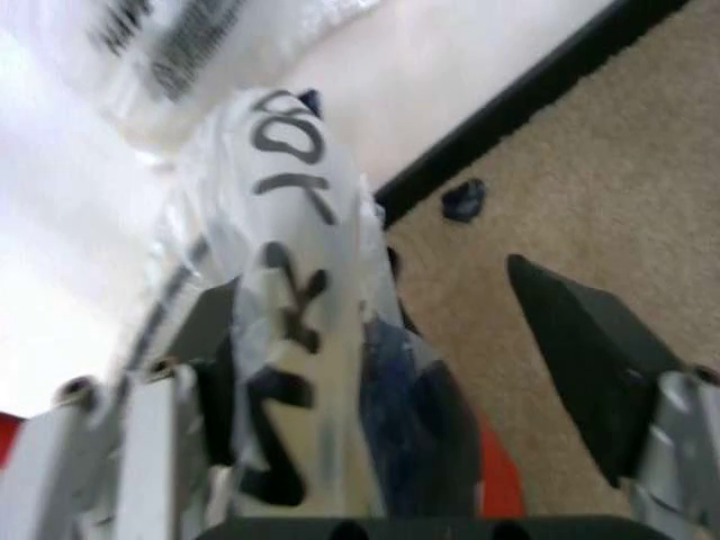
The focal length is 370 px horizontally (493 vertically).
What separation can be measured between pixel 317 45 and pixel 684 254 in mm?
365

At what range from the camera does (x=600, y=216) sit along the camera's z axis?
1.204 feet

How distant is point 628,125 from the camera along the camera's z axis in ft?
1.255

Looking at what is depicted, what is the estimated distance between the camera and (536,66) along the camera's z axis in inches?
16.35

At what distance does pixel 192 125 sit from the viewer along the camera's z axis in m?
0.393

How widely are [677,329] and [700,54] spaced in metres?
0.227

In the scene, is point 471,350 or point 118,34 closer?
point 118,34

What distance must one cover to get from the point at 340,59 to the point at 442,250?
0.699ft

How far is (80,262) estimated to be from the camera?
0.503 meters

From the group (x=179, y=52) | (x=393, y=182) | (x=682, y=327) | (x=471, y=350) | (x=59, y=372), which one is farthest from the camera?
(x=59, y=372)

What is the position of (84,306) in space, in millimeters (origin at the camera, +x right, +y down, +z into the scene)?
(-421, 40, 556)

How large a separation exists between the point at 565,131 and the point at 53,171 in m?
0.595

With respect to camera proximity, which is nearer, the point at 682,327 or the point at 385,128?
the point at 682,327

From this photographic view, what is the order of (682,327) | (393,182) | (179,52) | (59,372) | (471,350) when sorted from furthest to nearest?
(59,372) > (393,182) > (471,350) > (179,52) > (682,327)

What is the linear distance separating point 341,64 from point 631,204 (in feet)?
1.014

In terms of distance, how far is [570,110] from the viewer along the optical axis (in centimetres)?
42.6

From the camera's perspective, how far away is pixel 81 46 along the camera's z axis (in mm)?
331

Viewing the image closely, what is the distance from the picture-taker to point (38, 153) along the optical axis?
0.400 metres

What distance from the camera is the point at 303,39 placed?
36.2cm

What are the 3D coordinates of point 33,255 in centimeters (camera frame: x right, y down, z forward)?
(-43.7, -1.7, 48.5)

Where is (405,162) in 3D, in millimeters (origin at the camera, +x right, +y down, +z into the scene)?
(63, -107, 476)

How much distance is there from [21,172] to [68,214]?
5.5 cm
